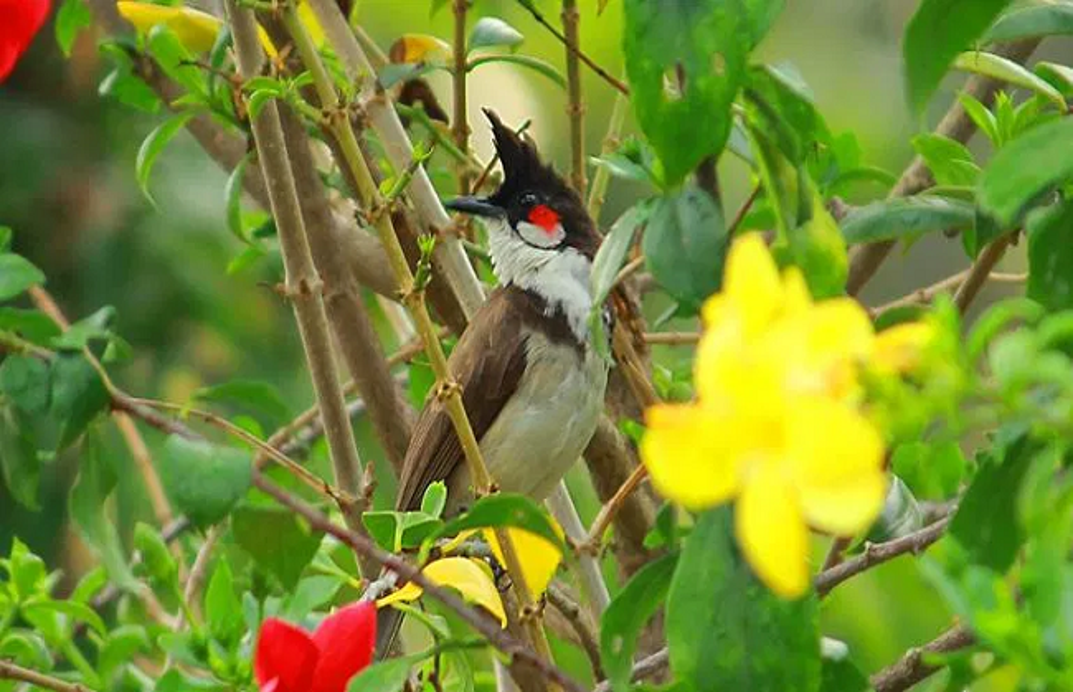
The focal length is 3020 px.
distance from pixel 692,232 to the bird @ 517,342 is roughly 39.8 cm
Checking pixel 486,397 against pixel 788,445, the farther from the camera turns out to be pixel 486,397.
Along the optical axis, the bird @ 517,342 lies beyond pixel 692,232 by 39.5 cm.
